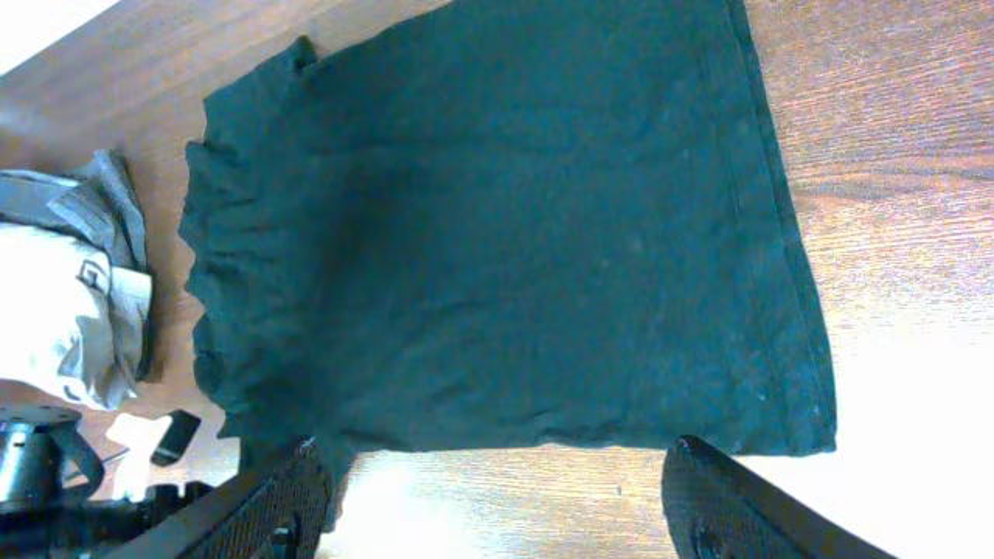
By how much should the gripper move forward to bring its tips level with the cloth at [502, 272] in cm? Answer in JSON.
=> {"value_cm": 28.7}
Exercise: find the lateral displacement from the fingertips to the cloth at [502, 272]. Use cm. Answer in JSON. Count left as positive.
=> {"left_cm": -0.6}
